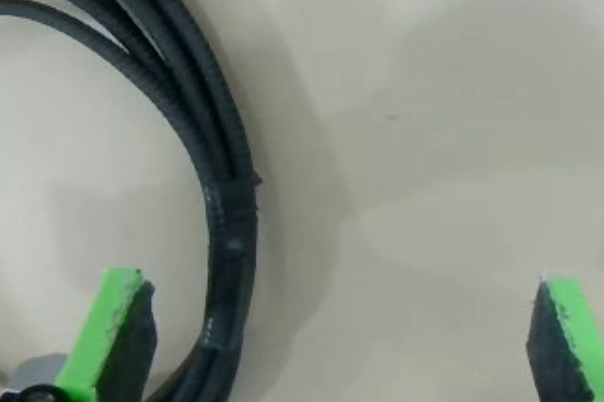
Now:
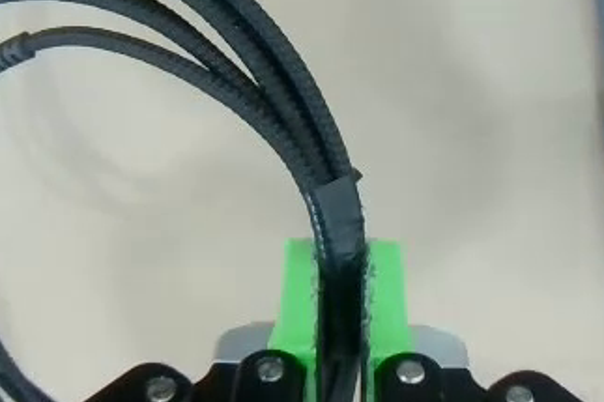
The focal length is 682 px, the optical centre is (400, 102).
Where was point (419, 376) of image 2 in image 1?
on the gripper
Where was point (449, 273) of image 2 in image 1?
out of view
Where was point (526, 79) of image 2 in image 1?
out of view
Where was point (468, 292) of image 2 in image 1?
out of view
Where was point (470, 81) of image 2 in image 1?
out of view
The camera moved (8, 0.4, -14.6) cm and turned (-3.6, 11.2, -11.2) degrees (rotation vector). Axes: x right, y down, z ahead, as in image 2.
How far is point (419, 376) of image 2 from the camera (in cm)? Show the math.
In image 1: it moves with the camera, so can't triangulate
Depth ≈ 10.0 cm
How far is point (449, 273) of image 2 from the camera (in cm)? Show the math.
In image 1: out of view, so can't triangulate
Depth ≈ 34.5 cm
